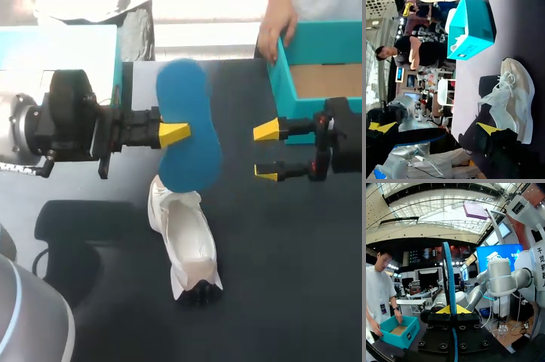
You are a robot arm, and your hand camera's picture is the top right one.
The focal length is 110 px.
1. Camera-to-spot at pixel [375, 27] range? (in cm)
Somewhere near 413 cm.
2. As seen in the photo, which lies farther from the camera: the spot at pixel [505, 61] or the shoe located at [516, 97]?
That's the spot at pixel [505, 61].
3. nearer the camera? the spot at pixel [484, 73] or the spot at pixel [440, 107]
the spot at pixel [484, 73]
